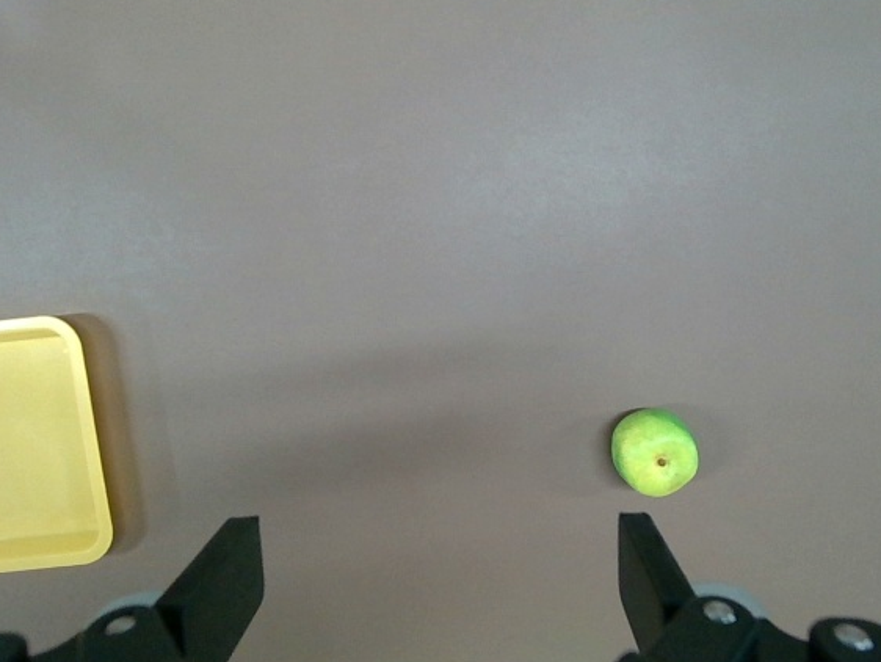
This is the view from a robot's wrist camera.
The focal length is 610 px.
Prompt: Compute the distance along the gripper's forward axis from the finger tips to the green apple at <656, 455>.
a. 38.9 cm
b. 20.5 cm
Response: a.

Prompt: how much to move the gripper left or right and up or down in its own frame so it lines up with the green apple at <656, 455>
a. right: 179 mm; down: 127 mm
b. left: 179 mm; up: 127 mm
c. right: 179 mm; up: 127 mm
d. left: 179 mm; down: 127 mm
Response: a.

